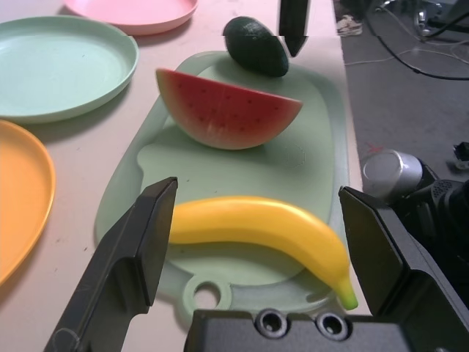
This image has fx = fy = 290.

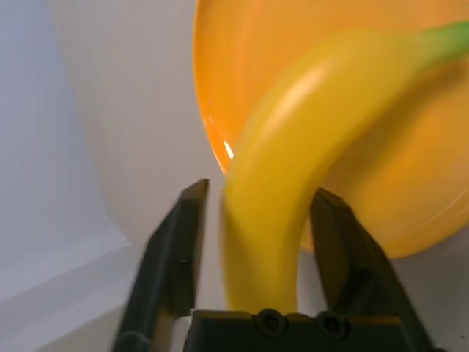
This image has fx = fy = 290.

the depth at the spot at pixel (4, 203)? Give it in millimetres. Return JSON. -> {"value_mm": 621}
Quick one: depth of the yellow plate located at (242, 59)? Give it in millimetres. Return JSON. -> {"value_mm": 194}
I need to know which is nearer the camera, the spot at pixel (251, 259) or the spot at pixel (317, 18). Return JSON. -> {"value": "spot at pixel (251, 259)"}
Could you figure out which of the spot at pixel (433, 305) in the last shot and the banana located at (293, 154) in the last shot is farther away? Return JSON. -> {"value": "spot at pixel (433, 305) in the last shot"}
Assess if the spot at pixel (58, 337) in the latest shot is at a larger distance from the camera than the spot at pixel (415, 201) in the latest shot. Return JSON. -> {"value": true}
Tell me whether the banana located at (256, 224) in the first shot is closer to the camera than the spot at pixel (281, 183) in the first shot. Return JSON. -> {"value": true}
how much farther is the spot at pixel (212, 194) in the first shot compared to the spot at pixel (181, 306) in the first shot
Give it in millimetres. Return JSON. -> {"value_mm": 61}
